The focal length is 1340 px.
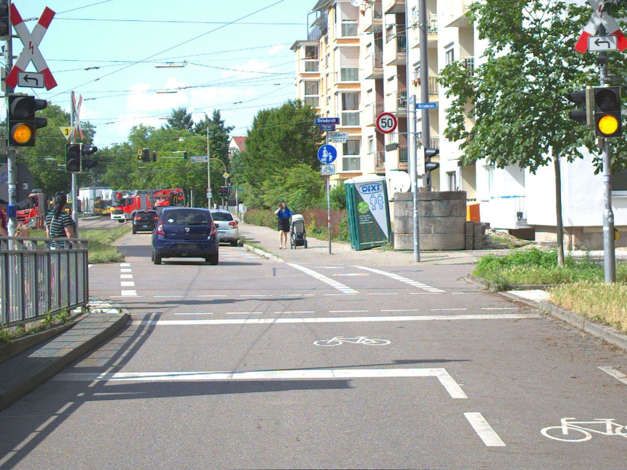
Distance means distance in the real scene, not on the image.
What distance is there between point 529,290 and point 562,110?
179 inches

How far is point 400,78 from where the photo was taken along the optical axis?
7484cm

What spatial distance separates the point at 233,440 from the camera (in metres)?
8.58

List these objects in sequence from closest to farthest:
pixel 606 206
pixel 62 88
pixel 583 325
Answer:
1. pixel 583 325
2. pixel 62 88
3. pixel 606 206

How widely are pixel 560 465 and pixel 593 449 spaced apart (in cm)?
53

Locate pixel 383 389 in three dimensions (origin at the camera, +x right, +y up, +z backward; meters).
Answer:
(0.57, -1.25, -10.92)

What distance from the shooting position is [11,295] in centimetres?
1252

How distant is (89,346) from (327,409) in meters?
4.19

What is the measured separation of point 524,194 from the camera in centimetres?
4886

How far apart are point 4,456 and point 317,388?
3.37 m

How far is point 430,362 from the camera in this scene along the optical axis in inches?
490

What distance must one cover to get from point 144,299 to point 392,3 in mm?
60148

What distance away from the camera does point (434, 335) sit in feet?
49.1

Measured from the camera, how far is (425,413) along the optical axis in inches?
379

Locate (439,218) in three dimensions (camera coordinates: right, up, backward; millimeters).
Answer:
(3709, 483, -39406)

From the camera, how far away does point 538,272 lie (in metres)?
22.6

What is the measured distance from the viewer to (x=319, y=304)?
19.7 meters

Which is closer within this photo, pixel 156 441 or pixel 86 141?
pixel 156 441

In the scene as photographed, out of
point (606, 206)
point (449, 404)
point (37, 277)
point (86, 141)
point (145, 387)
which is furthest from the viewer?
point (606, 206)

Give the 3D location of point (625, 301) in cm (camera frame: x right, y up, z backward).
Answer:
(358, -76, -1537)

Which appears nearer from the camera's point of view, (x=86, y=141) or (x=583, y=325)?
(x=583, y=325)

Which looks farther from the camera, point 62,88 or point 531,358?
point 62,88

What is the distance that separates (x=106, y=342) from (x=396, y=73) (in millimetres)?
62250
